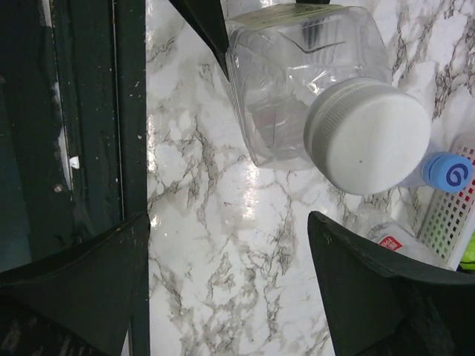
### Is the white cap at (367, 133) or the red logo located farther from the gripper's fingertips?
red logo

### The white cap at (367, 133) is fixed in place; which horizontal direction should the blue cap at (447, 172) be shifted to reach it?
left

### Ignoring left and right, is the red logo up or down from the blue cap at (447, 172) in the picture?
down

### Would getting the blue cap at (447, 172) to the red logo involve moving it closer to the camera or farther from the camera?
farther

